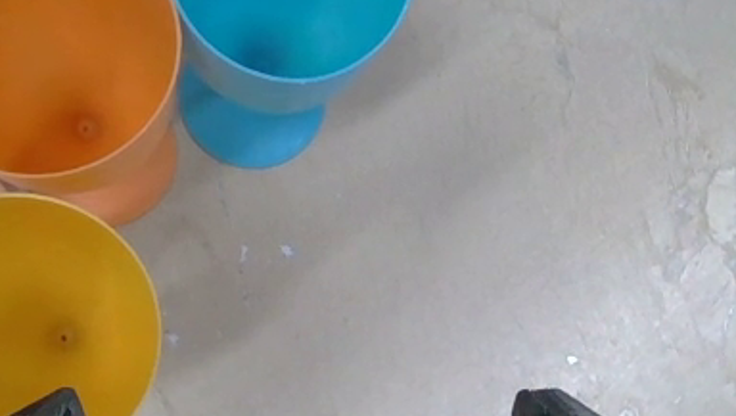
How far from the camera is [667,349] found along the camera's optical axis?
45.6 cm

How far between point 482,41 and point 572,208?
4.09 inches

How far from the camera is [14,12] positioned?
0.940 ft

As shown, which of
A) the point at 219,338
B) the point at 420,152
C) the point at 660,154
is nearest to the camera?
the point at 219,338

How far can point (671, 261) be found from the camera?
46.4 cm

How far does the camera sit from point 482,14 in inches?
18.16

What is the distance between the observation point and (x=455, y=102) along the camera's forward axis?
1.479 ft

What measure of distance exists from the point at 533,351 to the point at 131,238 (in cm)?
21.8

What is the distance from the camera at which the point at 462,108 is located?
0.451 m

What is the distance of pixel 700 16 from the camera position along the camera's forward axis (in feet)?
1.611

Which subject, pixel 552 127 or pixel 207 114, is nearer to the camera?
pixel 207 114

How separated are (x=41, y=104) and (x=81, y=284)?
0.075m

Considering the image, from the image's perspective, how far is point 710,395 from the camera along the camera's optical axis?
0.458m

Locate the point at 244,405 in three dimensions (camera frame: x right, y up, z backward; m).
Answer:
(-0.062, -0.098, -0.404)

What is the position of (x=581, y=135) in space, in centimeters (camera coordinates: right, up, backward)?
(11.9, 4.0, -46.4)

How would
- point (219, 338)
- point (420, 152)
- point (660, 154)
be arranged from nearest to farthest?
point (219, 338) → point (420, 152) → point (660, 154)

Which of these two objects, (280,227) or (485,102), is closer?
(280,227)

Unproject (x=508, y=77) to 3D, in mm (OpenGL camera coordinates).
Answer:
(77, 71, -459)

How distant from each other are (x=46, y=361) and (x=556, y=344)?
25.9 centimetres

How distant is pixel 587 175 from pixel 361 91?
0.440 feet

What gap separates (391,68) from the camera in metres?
0.446

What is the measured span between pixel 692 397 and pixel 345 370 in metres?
0.198
